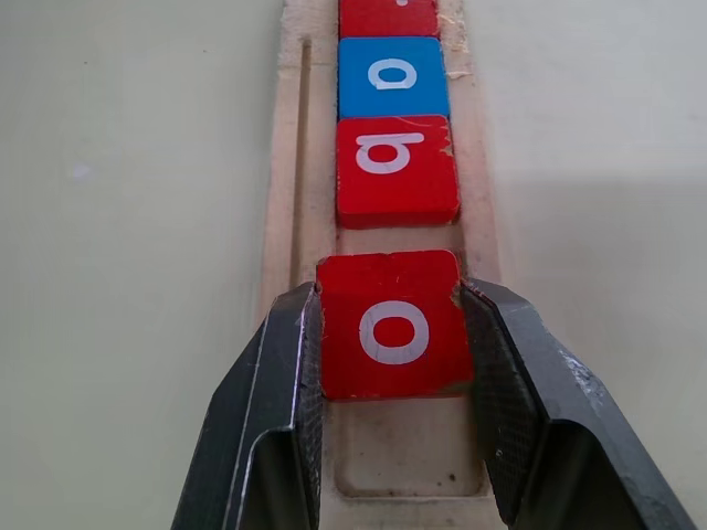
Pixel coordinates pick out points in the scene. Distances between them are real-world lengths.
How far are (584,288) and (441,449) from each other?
57mm

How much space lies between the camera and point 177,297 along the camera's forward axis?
4.41 inches

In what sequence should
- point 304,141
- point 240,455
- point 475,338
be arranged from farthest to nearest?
point 304,141 > point 475,338 > point 240,455

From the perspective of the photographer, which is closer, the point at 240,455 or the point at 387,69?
the point at 240,455

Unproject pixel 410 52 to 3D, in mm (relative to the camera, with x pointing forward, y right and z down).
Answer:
(128, 19, -63)

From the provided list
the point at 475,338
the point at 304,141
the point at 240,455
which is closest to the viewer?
the point at 240,455

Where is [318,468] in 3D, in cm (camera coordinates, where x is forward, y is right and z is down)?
(7.4, -0.5, 3.5)

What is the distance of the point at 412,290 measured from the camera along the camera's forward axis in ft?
0.316

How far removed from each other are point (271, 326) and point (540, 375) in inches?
1.73

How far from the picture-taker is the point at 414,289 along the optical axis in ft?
0.316

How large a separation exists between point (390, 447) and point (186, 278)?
6.6 cm

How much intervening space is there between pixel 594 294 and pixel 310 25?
4.58 inches

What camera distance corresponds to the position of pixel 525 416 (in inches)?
2.44

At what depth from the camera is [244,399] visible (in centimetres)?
6.2

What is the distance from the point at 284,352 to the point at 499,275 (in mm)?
66

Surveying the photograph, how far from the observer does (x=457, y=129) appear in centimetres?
12.4

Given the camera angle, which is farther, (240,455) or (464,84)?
(464,84)

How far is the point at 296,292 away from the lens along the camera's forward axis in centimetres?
9.1

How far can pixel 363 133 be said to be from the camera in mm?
118

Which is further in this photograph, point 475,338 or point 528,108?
point 528,108

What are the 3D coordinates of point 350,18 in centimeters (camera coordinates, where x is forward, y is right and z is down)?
(13.3, 0.1, -7.6)

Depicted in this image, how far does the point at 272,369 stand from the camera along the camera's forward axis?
67mm
